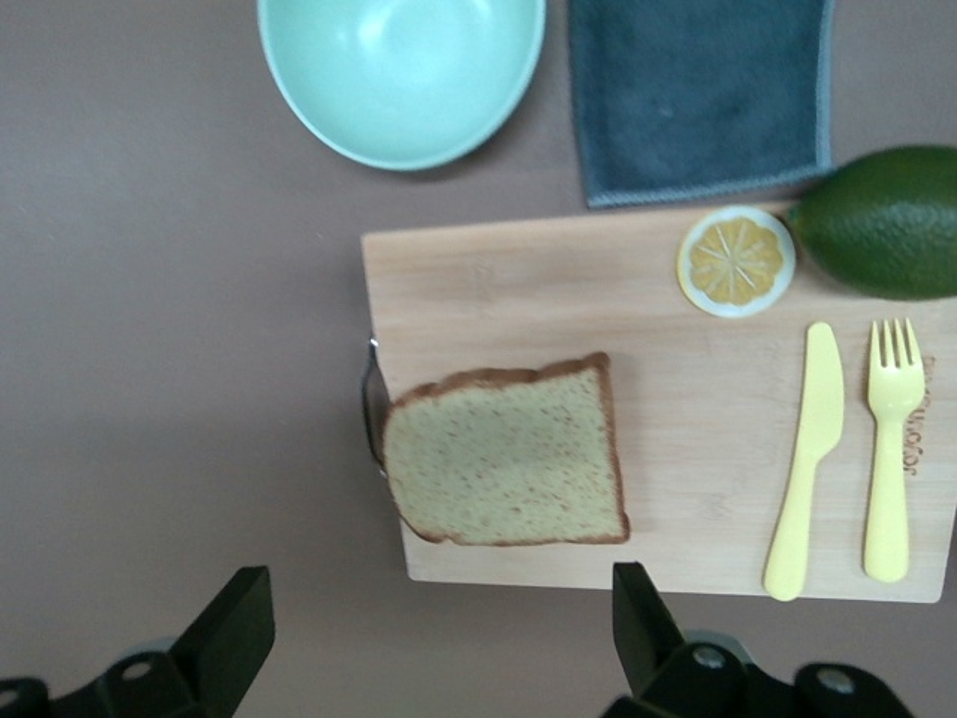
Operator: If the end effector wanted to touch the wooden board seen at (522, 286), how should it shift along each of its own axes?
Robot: right by 4 cm, up by 8 cm, forward by 18 cm
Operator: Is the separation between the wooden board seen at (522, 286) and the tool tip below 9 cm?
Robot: no
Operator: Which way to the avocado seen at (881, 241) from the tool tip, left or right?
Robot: right
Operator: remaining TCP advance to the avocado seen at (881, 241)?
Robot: roughly 9 cm
